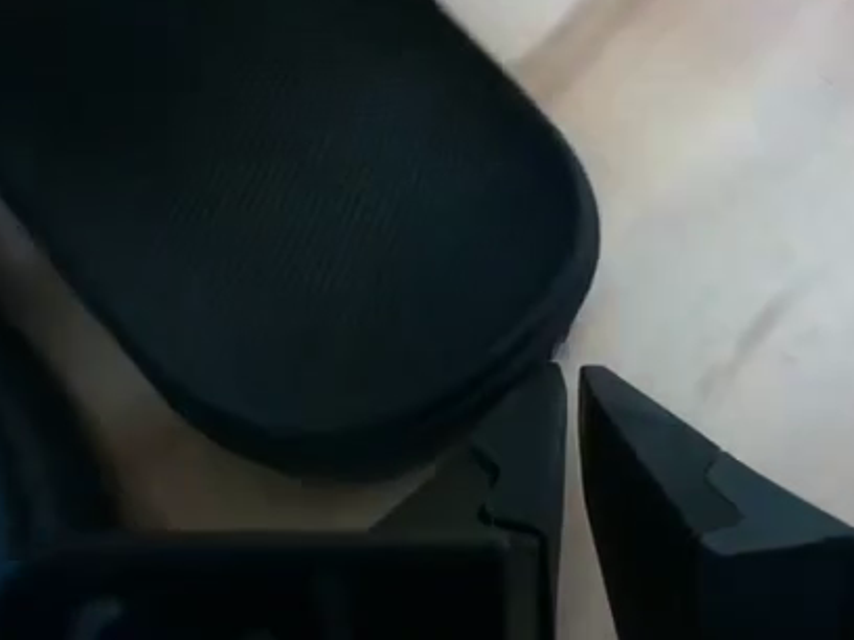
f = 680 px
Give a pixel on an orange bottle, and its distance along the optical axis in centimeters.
I can't answer that: there isn't an orange bottle in the photo.

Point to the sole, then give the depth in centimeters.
column 231, row 185, 12 cm

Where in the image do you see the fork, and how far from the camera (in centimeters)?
No fork in view, so I can't say.

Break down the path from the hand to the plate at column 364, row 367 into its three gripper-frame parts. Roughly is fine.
I don't see the plate anywhere in the frame.

